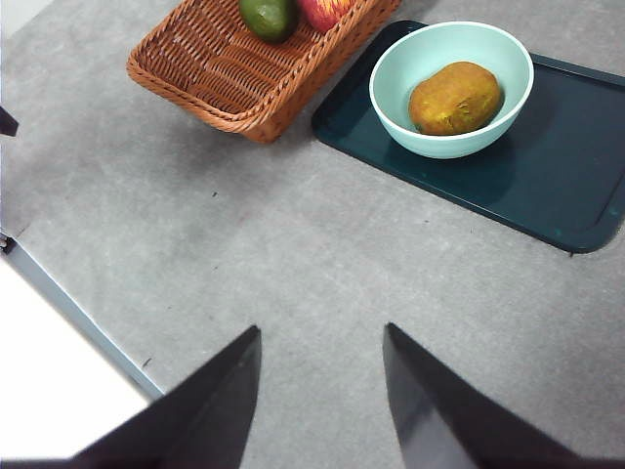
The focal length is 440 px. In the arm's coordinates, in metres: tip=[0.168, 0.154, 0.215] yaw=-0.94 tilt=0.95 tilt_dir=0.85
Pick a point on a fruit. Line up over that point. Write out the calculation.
Fruit: at (456, 102)
Going straight down, the gripper lands at: (406, 433)
Error right in the picture: about 0.066 m
Error up in the picture: about 0.224 m
Picture right, in the arm's axes = (cos(yaw), sin(yaw)) = (cos(-0.94), sin(-0.94)) = (0.590, -0.808)
Picture up, in the arm's axes = (-sin(yaw), cos(yaw)) = (0.808, 0.590)
Move = error right * picture right + error up * picture up = 0.066 * (0.590, -0.808) + 0.224 * (0.808, 0.590) = (0.220, 0.079) m
Goal = tip + move = (0.168, 0.154) + (0.220, 0.079) = (0.388, 0.233) m
Distance to move = sqrt(0.220^2 + 0.079^2) = 0.234 m
Lined up before moving (within 0.02 m)? 0.234 >= 0.02, so no
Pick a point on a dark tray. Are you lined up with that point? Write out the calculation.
Dark tray: at (550, 180)
Going straight down, the gripper lands at: (406, 433)
Error right in the picture: about 0.126 m
Error up in the picture: about 0.173 m
Picture right, in the arm's axes = (cos(yaw), sin(yaw)) = (cos(-0.94), sin(-0.94)) = (0.590, -0.808)
Picture up, in the arm's axes = (-sin(yaw), cos(yaw)) = (0.808, 0.590)
Move = error right * picture right + error up * picture up = 0.126 * (0.590, -0.808) + 0.173 * (0.808, 0.590) = (0.214, 0.000) m
Goal = tip + move = (0.168, 0.154) + (0.214, 0.000) = (0.382, 0.154) m
Distance to move = sqrt(0.214^2 + 0.000^2) = 0.214 m
Lined up (within 0.02 m)? 0.214 >= 0.02, so no
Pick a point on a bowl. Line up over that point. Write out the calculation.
Bowl: at (420, 54)
Going straight down, the gripper lands at: (406, 433)
Error right in the picture: about 0.046 m
Error up in the picture: about 0.290 m
Picture right, in the arm's axes = (cos(yaw), sin(yaw)) = (cos(-0.94), sin(-0.94)) = (0.590, -0.808)
Picture up, in the arm's axes = (-sin(yaw), cos(yaw)) = (0.808, 0.590)
Move = error right * picture right + error up * picture up = 0.046 * (0.590, -0.808) + 0.290 * (0.808, 0.590) = (0.261, 0.134) m
Goal = tip + move = (0.168, 0.154) + (0.261, 0.134) = (0.429, 0.288) m
Distance to move = sqrt(0.261^2 + 0.134^2) = 0.293 m
Lined up before moving (within 0.02 m)? 0.293 >= 0.02, so no
